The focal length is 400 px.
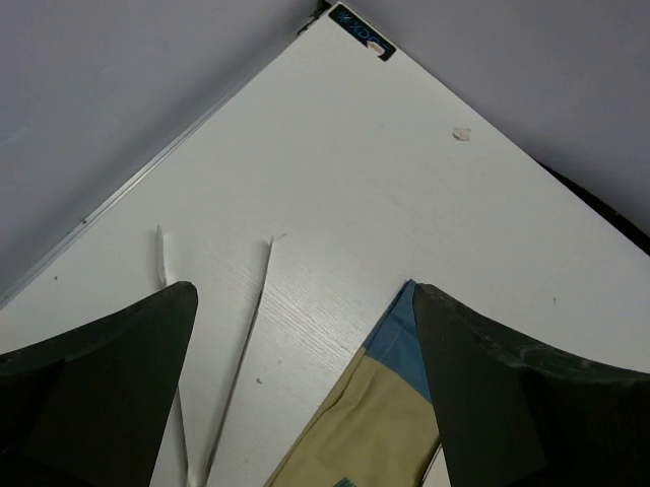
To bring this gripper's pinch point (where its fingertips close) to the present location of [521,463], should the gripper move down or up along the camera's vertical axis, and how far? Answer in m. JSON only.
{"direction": "down", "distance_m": 0.023}

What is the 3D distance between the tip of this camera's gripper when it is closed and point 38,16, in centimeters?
28.3

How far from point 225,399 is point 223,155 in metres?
0.285

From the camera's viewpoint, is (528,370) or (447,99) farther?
(447,99)

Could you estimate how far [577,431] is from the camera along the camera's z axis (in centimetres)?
5.6

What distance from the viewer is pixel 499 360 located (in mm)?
79

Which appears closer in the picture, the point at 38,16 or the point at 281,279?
the point at 38,16

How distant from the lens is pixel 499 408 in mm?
79

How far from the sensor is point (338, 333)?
0.466 m

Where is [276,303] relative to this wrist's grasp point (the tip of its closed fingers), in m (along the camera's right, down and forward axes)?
(-0.041, 0.048, 0.310)

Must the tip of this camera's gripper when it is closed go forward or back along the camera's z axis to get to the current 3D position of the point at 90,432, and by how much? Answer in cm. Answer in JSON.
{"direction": "back", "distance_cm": 6.6}

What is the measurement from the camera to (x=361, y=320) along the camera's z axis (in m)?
0.475

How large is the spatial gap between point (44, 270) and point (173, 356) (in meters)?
0.376

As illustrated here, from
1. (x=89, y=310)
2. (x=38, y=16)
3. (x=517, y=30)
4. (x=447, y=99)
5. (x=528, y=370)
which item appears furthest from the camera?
(x=447, y=99)

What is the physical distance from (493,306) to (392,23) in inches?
16.88

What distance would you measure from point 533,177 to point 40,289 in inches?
25.75

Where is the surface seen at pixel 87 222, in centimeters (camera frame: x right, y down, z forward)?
(-25.6, -2.8, 44.1)

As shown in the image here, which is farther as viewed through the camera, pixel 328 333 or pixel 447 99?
pixel 447 99

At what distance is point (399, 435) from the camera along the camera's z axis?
1.458ft

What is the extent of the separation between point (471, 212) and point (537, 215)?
0.108 m

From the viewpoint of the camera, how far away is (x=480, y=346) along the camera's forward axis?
0.289 ft

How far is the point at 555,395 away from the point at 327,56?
585 mm

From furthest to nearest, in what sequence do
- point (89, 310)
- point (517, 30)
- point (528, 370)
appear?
point (517, 30) > point (89, 310) > point (528, 370)

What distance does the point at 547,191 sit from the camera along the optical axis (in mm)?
588

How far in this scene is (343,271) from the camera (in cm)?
48.7

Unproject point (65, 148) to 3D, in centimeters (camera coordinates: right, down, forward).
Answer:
(-23.9, -9.4, 37.5)

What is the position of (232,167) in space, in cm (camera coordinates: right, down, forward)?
(-10.5, -9.8, 49.1)
